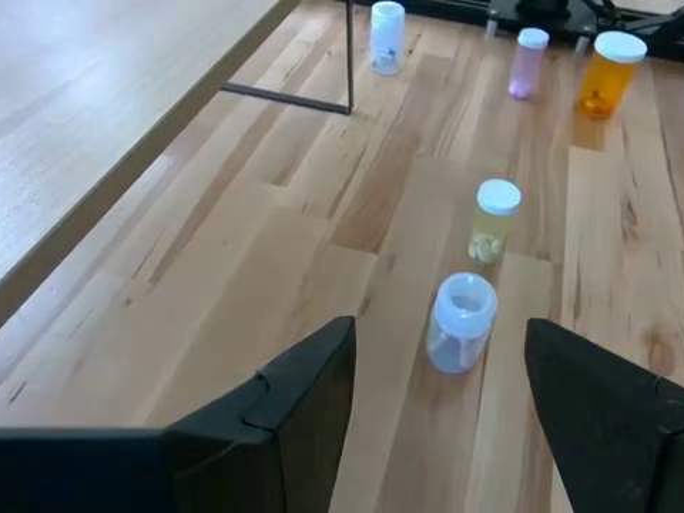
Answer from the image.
> Select the object that is smaller in real life: the orange bottle at 622,49 or the white cap at 498,193. Answer in JSON.
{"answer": "white cap"}
> Reply with right or left: which side of the white cap at 498,193 is the orange bottle at 622,49 on in the image? Answer in JSON.
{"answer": "right"}
> If the robot picked up the white cap at 498,193 and carried it to the pale lavender bottle at 533,36, would that object end up farther from the camera or closer to it than where it started? Answer in JSON.
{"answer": "farther"}
